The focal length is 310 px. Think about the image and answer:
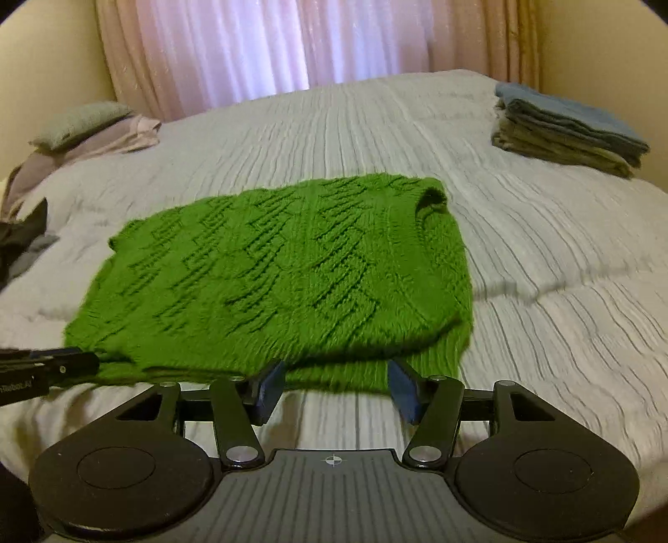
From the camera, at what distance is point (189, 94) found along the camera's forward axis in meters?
1.573

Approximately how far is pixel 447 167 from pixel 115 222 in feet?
2.034

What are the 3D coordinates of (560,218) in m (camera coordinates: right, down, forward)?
(0.256, -0.078, 0.270)

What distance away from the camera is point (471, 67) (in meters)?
1.445

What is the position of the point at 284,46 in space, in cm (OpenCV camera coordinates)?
(-27.3, -143.6, 141.8)

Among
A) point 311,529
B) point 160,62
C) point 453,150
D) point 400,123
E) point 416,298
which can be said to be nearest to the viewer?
point 311,529

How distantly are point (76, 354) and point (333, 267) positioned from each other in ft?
0.657

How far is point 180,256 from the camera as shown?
0.925 ft

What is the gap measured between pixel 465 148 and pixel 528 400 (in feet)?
1.715

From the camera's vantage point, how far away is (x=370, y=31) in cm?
135.0

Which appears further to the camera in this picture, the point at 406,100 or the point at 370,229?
the point at 406,100

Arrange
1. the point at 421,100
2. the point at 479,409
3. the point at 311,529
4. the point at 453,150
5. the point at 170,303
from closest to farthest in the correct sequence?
the point at 311,529 < the point at 479,409 < the point at 170,303 < the point at 453,150 < the point at 421,100

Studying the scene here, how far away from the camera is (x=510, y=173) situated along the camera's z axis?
1.255ft

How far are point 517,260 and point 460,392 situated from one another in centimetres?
22.1

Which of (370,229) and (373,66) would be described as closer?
(370,229)

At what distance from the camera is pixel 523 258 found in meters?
0.248

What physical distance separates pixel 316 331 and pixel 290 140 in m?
0.557

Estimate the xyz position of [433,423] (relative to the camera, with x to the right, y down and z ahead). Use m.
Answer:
(0.025, 0.033, 0.068)

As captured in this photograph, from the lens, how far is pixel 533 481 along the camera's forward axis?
41mm

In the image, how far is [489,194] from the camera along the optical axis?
347mm

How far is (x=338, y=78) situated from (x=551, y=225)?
1777mm

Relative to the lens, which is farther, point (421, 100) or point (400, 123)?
point (421, 100)

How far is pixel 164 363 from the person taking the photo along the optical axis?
18.1 centimetres
